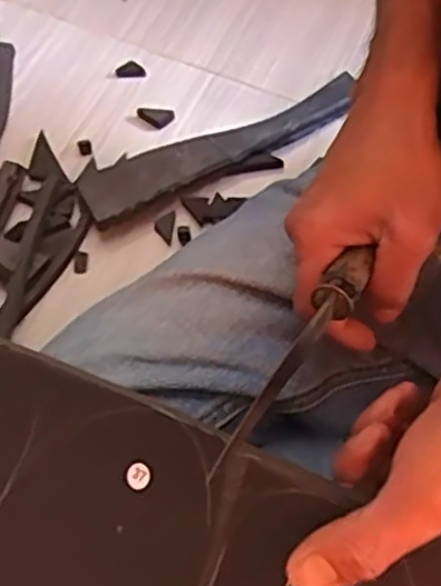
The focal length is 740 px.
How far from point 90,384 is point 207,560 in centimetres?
8.9

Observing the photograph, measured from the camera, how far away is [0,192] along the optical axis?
58.2 centimetres

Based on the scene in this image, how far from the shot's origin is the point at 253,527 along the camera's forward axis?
0.28 m

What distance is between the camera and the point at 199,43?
0.66 m

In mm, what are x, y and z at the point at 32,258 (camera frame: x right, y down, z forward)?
(-131, -24, 547)

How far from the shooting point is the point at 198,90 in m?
0.64

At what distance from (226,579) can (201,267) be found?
0.18 metres

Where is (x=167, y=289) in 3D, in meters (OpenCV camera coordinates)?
(-0.027, -0.002, 0.406)

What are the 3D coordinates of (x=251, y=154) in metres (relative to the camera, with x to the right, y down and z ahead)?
(0.026, -0.110, 0.595)

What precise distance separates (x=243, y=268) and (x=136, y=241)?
0.19m

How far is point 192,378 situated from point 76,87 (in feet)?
1.18

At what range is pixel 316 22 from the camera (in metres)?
0.67

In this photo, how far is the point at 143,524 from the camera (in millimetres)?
299

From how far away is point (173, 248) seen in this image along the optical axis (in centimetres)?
57.7

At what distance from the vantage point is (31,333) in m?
0.55

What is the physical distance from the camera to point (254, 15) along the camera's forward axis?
0.68 meters

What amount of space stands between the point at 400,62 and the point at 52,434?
232 millimetres
